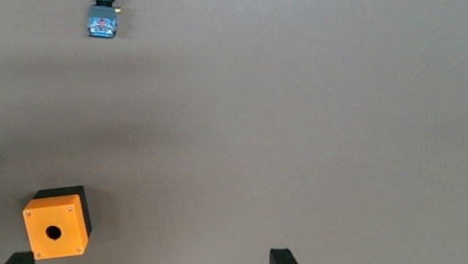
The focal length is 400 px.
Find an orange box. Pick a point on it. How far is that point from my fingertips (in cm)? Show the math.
Where the fingertips would meet: pixel (153, 257), depth ~ 16.4 cm
Orange box: pixel (57, 218), depth ~ 54.6 cm
Forward = object depth - fingertip depth = 54.6 - 16.4 = 38.2 cm
Right of the fingertips ~ -15.7 cm
Down from the fingertips ~ 8.6 cm
Total distance = sqrt(forward**2 + right**2 + down**2) = sqrt(38.2**2 + (-15.7)**2 + 8.6**2) = 42.2 cm
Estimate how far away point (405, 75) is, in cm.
56.6
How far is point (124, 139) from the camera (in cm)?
58.5
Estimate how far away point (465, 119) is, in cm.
58.3
